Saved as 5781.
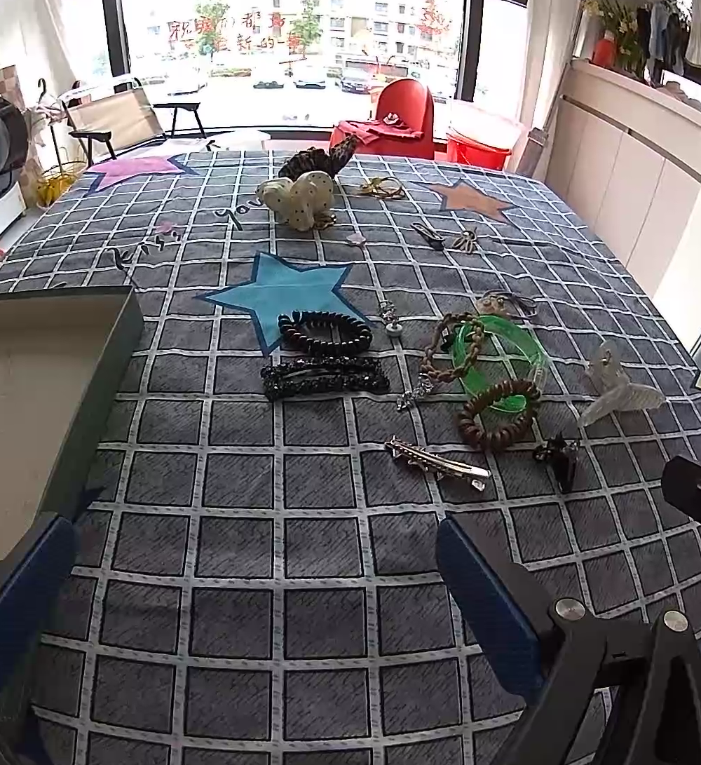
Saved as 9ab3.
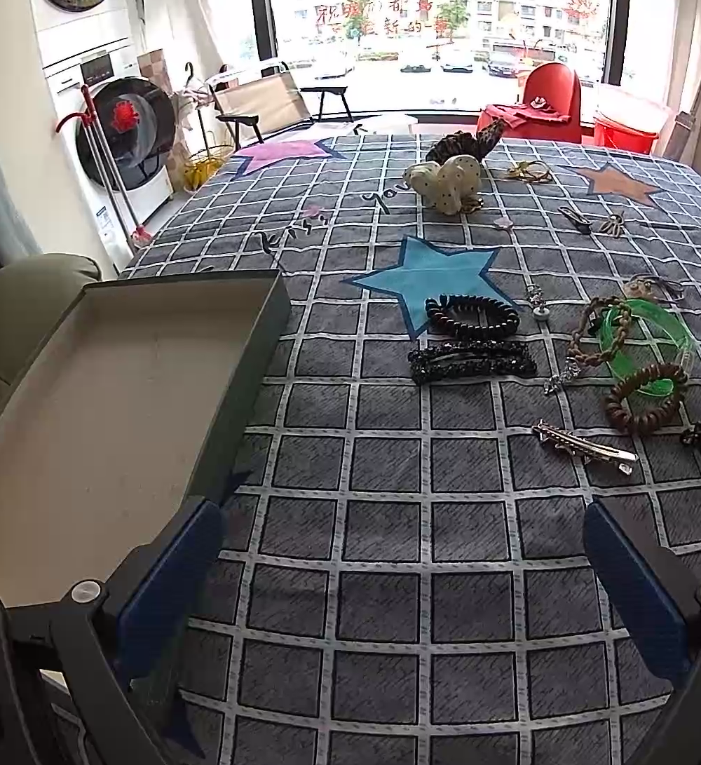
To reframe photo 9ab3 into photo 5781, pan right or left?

Right

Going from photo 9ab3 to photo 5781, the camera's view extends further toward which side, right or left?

Right

